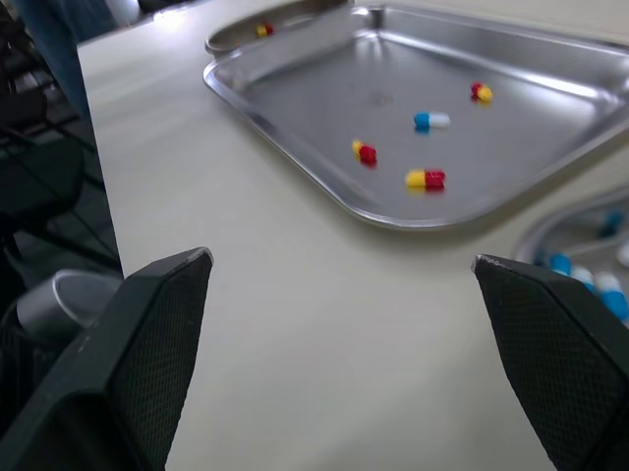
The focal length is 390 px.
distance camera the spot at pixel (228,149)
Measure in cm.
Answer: ~29.0 cm
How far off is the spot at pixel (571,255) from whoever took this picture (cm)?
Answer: ~15.0 cm
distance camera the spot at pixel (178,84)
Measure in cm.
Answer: ~41.9 cm
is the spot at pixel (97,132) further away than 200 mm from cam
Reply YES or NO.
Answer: YES
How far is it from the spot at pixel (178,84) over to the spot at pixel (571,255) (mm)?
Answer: ~407 mm
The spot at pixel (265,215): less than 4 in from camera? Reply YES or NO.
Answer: NO
